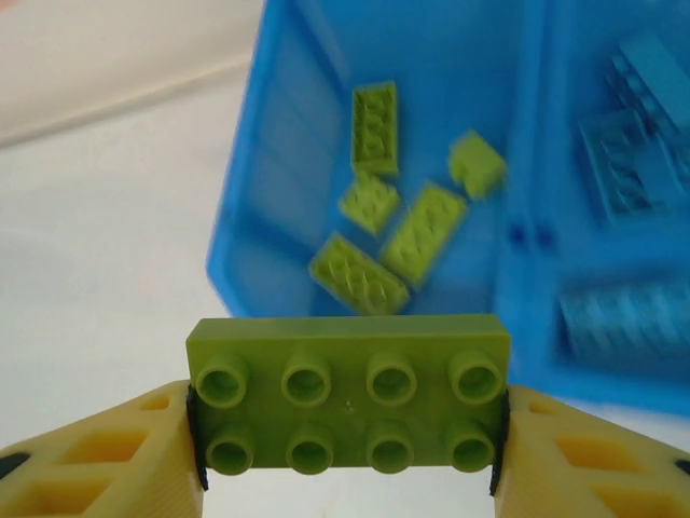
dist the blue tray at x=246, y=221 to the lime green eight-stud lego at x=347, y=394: 161 mm.
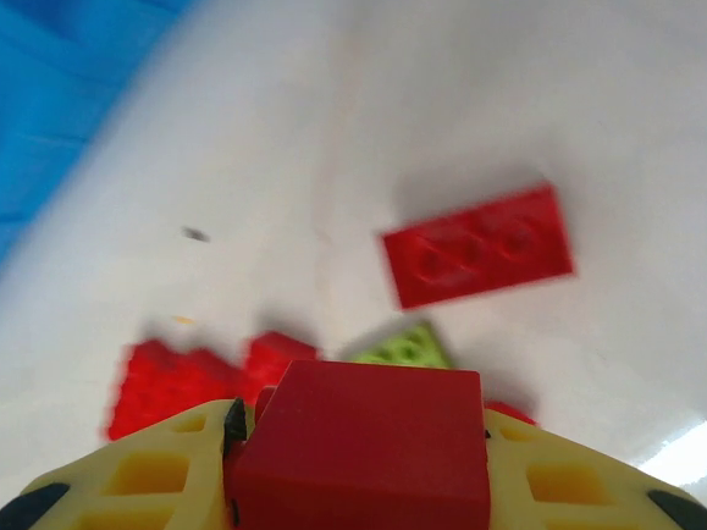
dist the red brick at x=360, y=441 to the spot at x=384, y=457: 5 mm.
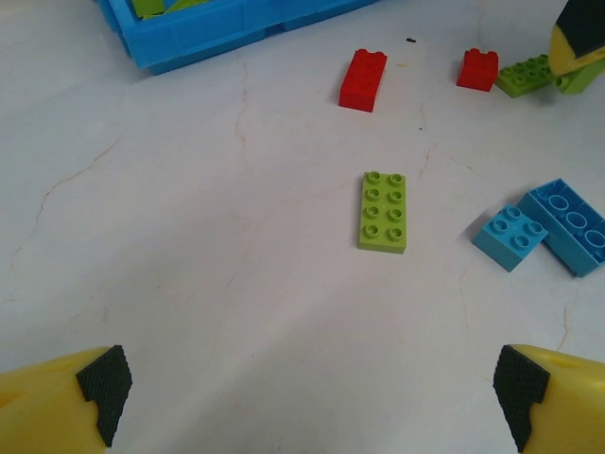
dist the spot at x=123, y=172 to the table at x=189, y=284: 119 mm.
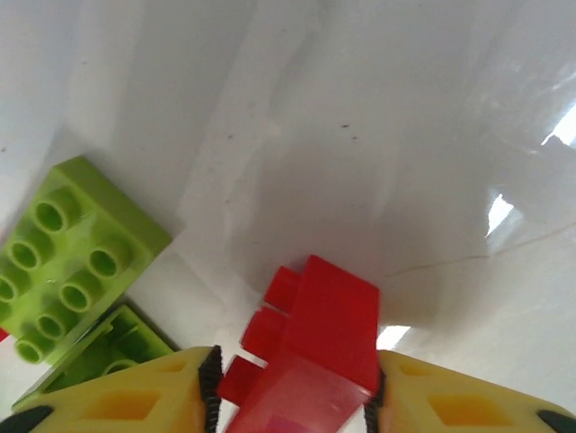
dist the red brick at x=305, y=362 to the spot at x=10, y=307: 93 mm.
